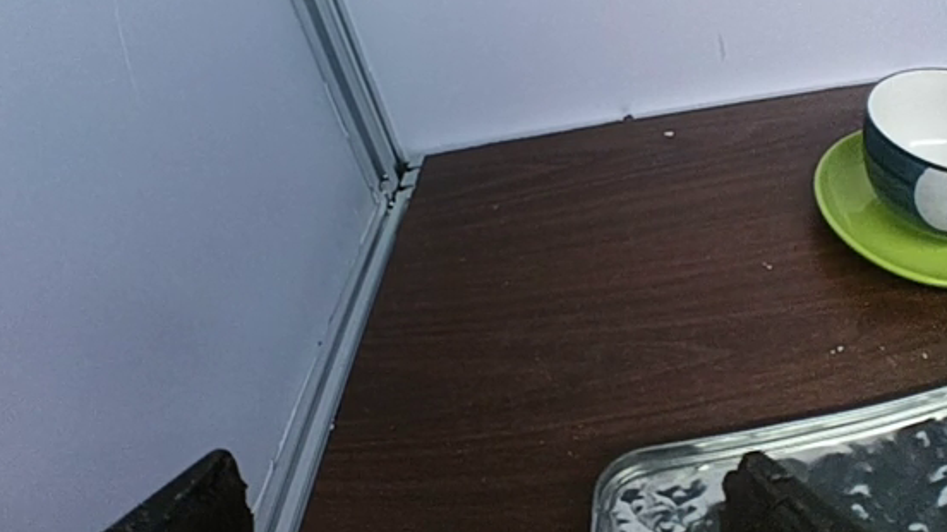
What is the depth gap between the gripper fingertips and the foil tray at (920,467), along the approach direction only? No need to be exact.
4 cm
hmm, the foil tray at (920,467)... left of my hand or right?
right
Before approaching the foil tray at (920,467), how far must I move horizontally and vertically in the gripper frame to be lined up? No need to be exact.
17 cm to the right and 8 cm down
